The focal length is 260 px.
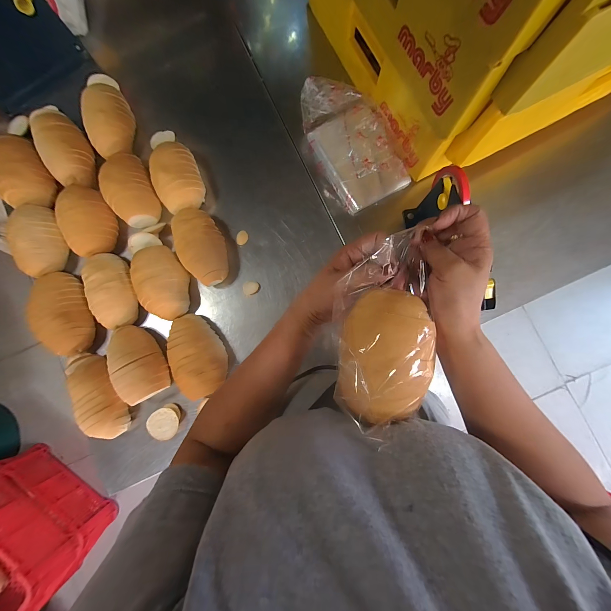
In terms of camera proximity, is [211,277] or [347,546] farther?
[211,277]

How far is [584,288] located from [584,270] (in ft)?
3.028

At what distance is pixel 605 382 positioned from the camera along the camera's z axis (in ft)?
3.529

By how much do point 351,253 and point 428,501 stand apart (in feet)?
0.705

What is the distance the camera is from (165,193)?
0.472 m

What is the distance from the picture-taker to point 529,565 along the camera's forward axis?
147 millimetres

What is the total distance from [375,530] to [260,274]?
1.392 ft

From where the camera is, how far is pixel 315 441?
0.695 feet

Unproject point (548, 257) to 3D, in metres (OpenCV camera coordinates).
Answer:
(0.460, -0.091, 0.486)

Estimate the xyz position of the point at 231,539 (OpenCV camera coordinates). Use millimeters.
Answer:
(-47, 149, 164)

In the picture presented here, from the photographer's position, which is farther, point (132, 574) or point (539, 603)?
point (132, 574)

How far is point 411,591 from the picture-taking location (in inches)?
5.30

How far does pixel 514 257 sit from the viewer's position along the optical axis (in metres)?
0.475

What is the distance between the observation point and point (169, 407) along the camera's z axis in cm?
47.6

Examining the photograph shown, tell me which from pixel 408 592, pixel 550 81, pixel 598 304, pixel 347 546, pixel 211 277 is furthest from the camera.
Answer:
pixel 598 304

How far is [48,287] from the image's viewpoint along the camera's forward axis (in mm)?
445

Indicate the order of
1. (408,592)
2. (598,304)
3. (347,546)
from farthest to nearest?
(598,304)
(347,546)
(408,592)

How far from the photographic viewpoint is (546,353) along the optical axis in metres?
1.120

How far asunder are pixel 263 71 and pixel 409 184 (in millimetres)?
418

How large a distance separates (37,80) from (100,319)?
0.507m

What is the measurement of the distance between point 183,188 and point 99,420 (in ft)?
1.412

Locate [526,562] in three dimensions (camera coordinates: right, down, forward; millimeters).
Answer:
(128, 148, 148)

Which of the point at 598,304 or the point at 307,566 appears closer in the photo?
the point at 307,566
